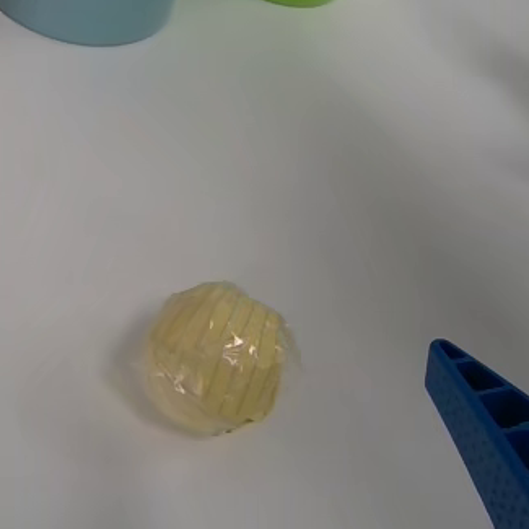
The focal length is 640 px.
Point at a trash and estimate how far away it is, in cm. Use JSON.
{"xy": [218, 358], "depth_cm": 27.7}
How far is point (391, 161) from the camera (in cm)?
48.3
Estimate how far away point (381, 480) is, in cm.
32.2
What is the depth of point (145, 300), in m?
0.348
